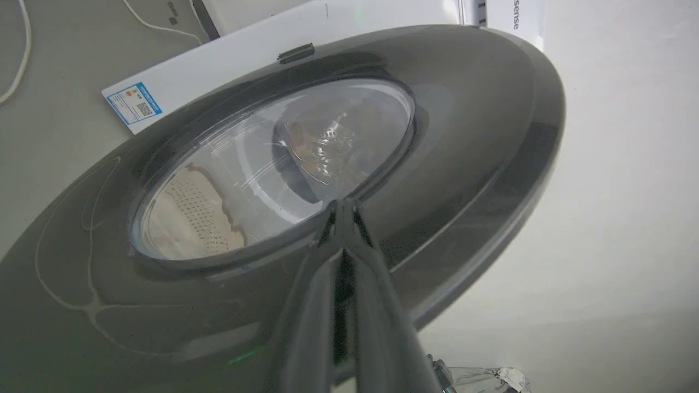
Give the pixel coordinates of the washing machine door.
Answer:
(464, 136)

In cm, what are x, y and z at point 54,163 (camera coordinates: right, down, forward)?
(-53.8, -5.0, 46.2)

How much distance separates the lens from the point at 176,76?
1.689 ft

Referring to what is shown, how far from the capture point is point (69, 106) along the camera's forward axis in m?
0.494

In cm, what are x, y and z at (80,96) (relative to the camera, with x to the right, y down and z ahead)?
(-54.3, -19.1, 51.5)

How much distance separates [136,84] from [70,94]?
12.1cm

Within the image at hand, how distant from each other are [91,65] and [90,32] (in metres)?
0.077

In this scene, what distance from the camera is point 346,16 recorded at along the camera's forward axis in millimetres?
417

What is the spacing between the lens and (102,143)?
0.546 m

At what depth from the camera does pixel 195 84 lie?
51.8 centimetres

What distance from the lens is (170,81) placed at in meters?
0.522

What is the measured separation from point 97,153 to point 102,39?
0.265m

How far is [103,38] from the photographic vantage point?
22.28 inches

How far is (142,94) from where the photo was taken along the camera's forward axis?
0.549m

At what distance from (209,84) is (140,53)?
315 millimetres
